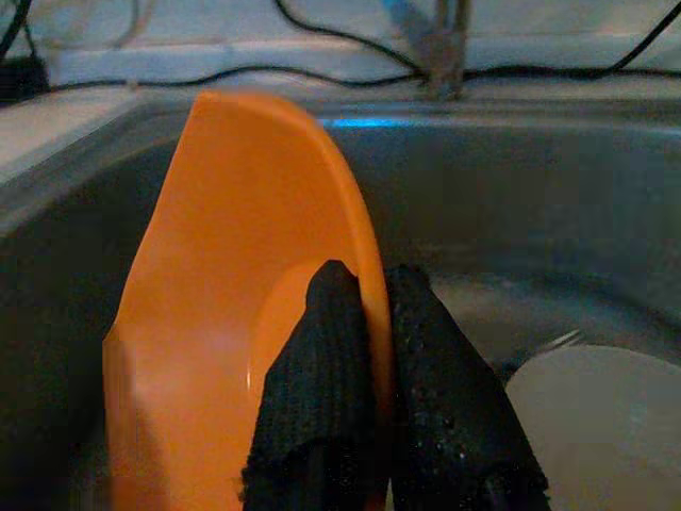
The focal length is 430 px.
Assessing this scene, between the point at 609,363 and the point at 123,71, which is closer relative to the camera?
the point at 609,363

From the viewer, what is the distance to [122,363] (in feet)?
0.717

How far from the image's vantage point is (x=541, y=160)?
0.336m

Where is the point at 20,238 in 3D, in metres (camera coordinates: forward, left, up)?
(0.233, 0.177, 0.007)

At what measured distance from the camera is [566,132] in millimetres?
323

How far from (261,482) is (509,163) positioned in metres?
0.337

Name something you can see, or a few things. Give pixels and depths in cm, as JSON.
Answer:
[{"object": "orange plate", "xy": [212, 319], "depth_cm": 20.4}]

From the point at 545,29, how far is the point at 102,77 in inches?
16.99

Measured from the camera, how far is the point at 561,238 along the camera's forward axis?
367 mm

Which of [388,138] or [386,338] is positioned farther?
[388,138]

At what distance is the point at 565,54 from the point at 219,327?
1.247 feet

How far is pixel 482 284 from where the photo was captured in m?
0.402

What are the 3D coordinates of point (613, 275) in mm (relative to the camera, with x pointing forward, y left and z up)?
(362, -234, -20)

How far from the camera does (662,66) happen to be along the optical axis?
371 millimetres

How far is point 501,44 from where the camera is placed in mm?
385

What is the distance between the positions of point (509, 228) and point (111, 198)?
31.9 cm

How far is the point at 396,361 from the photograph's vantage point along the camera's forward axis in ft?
0.232
